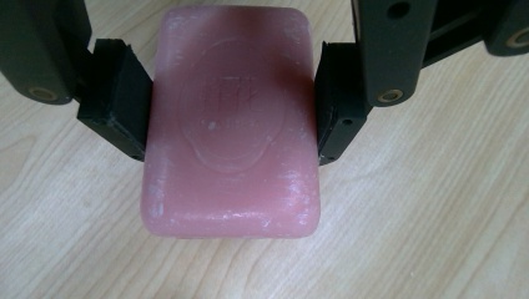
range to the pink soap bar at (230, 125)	74 mm.
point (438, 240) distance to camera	131 mm.
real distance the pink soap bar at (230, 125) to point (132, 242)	90 mm.
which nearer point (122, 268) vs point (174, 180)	Point (174, 180).
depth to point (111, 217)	130 mm.
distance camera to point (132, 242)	127 mm.
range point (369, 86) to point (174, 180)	54 mm.
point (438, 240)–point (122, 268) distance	151 mm.
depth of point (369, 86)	64 mm.
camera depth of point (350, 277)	126 mm.
